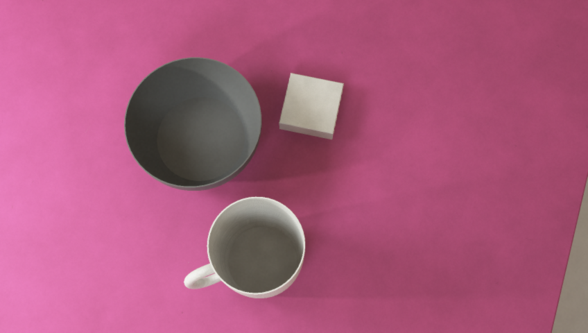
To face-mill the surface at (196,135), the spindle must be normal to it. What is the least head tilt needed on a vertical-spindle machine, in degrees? 0
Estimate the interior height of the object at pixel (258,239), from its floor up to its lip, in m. 0.12
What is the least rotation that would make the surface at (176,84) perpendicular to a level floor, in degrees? 25
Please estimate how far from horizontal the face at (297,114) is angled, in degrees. 0
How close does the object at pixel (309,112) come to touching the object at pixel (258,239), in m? 0.11
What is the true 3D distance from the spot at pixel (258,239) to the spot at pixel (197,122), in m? 0.15
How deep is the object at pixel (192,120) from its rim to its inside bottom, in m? 0.06
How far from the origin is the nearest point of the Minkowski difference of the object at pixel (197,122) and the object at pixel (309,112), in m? 0.03
